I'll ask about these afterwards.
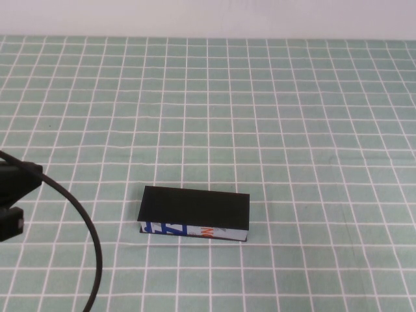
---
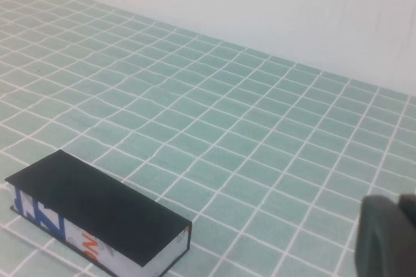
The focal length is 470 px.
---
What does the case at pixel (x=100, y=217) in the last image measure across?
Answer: about 2.9 in
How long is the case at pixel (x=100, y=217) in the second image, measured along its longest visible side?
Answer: about 6.8 in
